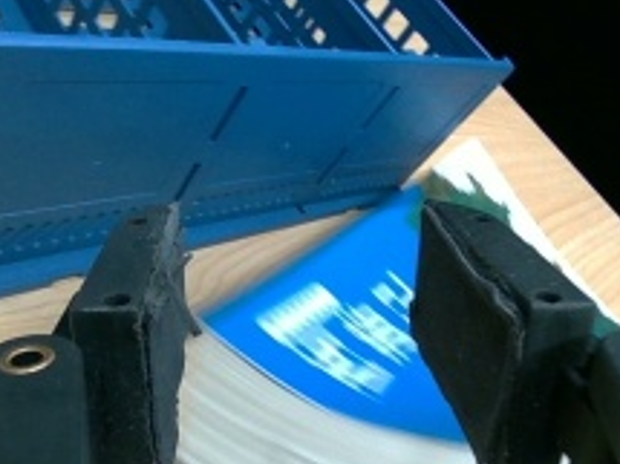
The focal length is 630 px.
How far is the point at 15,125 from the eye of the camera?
154mm

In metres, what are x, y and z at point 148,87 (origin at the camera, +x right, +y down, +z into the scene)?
(-0.045, -0.039, 0.171)

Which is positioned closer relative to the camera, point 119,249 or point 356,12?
point 119,249

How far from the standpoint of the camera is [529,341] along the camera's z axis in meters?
0.080

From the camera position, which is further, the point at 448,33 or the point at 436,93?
the point at 448,33

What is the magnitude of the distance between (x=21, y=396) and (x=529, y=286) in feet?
0.209

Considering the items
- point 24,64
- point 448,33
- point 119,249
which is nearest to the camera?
point 119,249

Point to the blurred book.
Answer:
(341,358)

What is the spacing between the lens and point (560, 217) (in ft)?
1.554

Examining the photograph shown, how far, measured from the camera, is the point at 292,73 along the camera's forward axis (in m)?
0.204

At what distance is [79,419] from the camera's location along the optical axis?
6.2 centimetres

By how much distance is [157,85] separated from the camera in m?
0.172

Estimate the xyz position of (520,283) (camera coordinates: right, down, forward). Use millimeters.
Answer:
(28, 7, 85)

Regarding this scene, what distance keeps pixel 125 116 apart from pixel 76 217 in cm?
4.5

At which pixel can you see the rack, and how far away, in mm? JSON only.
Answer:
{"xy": [125, 85], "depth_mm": 165}

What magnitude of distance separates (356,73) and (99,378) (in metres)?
0.172

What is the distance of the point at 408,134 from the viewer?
0.989 ft

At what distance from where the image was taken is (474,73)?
28.5 cm
